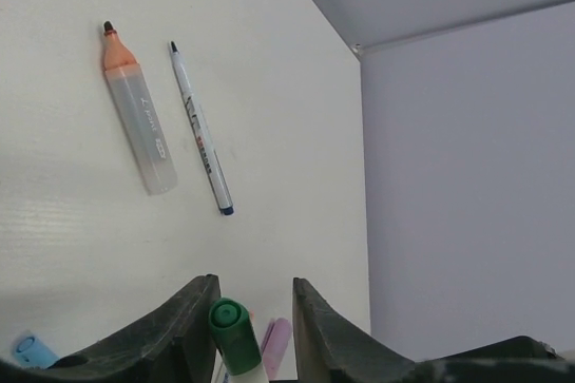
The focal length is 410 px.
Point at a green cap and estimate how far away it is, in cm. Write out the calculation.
Pixel: (231, 327)
Endpoints: (215, 341), (252, 329)
Apparent size = √((252 - 215)² + (341 - 329)²) = 39 px
True size ≈ 1.2 cm
Distance = focal length · true size / apparent size = 410 · 1.2 / 39 = 12.6 cm
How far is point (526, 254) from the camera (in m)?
0.674
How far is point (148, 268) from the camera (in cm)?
26.7
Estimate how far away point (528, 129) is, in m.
0.673
